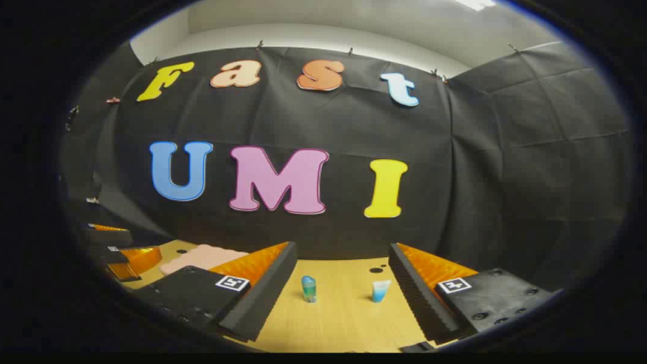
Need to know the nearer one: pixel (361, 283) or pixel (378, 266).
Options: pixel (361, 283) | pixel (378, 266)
pixel (361, 283)
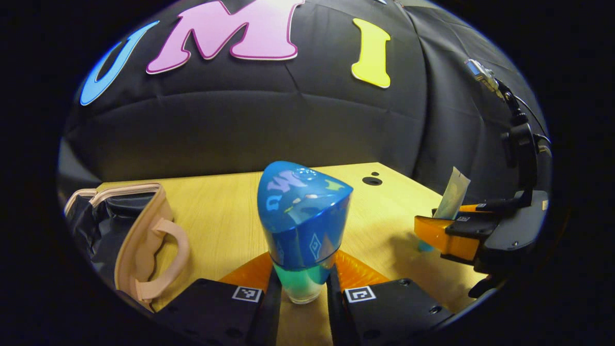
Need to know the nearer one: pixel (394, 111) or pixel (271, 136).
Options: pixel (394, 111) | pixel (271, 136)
pixel (271, 136)
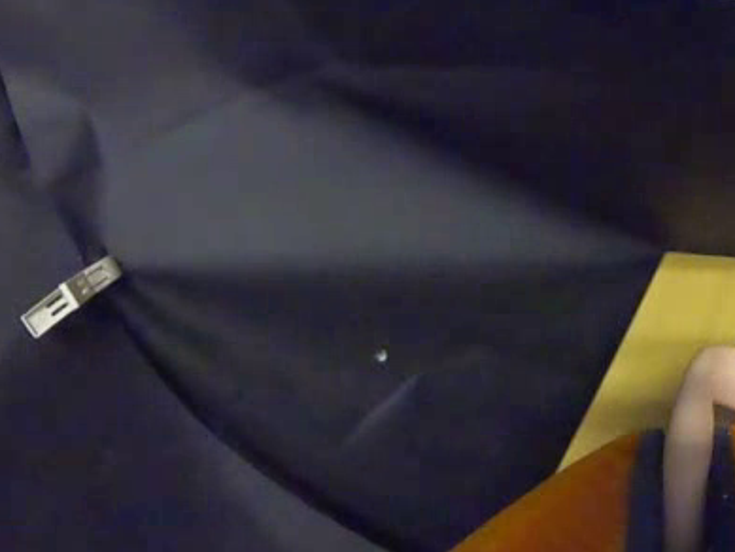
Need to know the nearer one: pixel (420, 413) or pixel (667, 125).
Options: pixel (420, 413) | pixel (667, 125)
pixel (667, 125)
